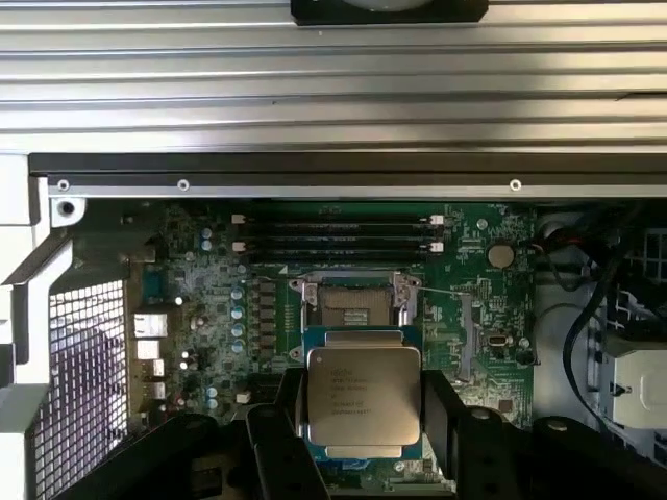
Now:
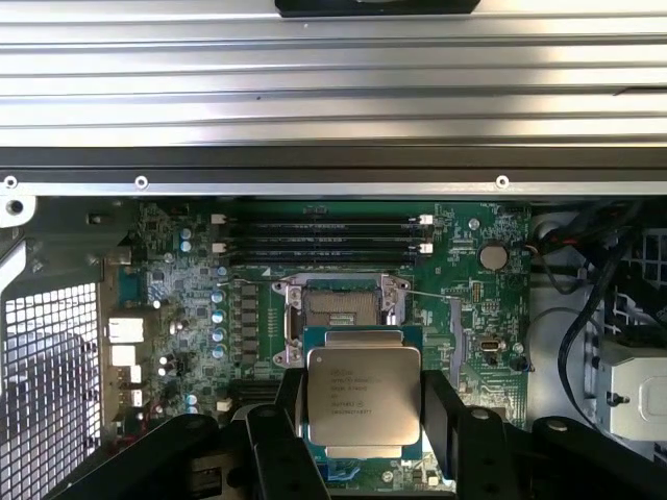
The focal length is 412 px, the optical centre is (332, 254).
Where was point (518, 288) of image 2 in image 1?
[524, 285]
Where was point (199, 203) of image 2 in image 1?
[219, 204]
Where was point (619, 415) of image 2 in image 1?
[622, 404]
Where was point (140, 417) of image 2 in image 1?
[162, 408]
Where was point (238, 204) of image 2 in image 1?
[256, 205]
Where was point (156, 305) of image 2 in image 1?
[178, 302]
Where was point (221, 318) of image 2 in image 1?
[240, 314]
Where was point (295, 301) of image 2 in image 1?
[311, 298]
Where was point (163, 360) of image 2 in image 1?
[184, 355]
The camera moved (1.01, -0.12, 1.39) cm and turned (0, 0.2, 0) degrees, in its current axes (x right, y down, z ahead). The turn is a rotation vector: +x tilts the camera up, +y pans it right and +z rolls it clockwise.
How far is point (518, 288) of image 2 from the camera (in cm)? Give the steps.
Same point in image 1: (524, 285)
Lens distortion: small
Corrected for the turn = (524, 285) rotated by (0, -0.2, 0) degrees = (522, 285)
Shift in x = 522 - 518 = 4 px, too small to triangulate
Estimated depth ≈ 31.2 cm
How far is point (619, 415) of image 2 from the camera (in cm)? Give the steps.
Same point in image 1: (622, 404)
Lens distortion: small
Corrected for the turn = (622, 404) rotated by (0, -0.2, 0) degrees = (620, 404)
Shift in y = 404 - 415 = -11 px
Pixels from centre = 404 - 254 = 150 px
Depth = (focal length × move down - pixels from centre × move ahead) / shift = (412 × (-0.12) - 150 × 1.39) / (-11) = (-49.44 - 208.5) / (-11) = -257.94 / (-11) = 23.4 cm
